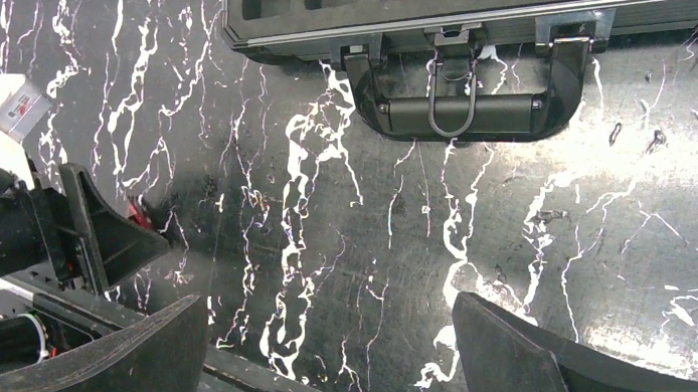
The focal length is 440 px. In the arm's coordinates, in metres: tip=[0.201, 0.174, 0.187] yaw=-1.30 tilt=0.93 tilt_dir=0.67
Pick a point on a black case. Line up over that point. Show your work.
Black case: pixel (347, 32)
Spot straight below the gripper: (446, 261)
Offset right in the picture: about -0.047 m
Offset up in the picture: about 0.144 m
Picture right, in the arm's axes = (cos(yaw), sin(yaw)) = (cos(-1.30), sin(-1.30)) = (0.267, -0.964)
Picture up, in the arm's axes = (-sin(yaw), cos(yaw)) = (0.964, 0.267)
Move = offset right * picture right + offset up * picture up = -0.047 * (0.267, -0.964) + 0.144 * (0.964, 0.267) = (0.126, 0.084) m
Target = tip + move = (0.201, 0.174) + (0.126, 0.084) = (0.327, 0.258) m
Length of the move = sqrt(0.126^2 + 0.084^2) = 0.151 m
Lined up before the move (within 0.02 m)? 0.151 >= 0.02, so no
